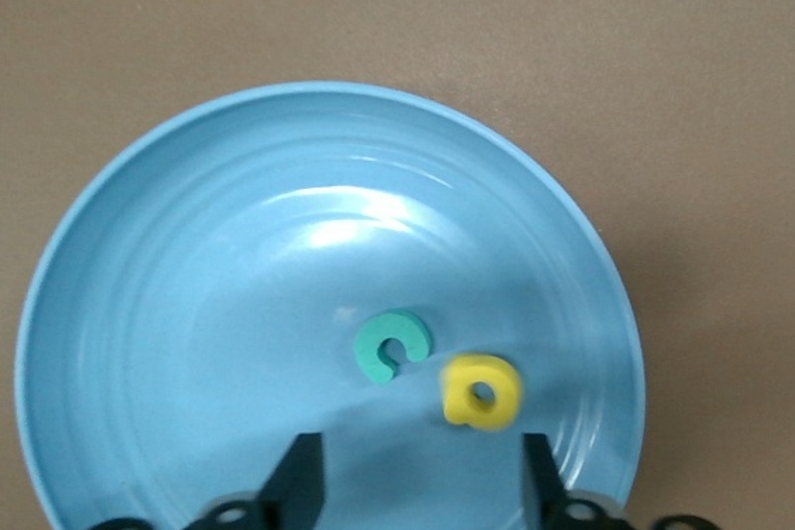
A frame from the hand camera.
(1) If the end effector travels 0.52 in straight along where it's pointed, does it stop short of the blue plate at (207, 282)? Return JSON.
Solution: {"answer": true}
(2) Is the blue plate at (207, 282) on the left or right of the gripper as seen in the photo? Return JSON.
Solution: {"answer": "left"}
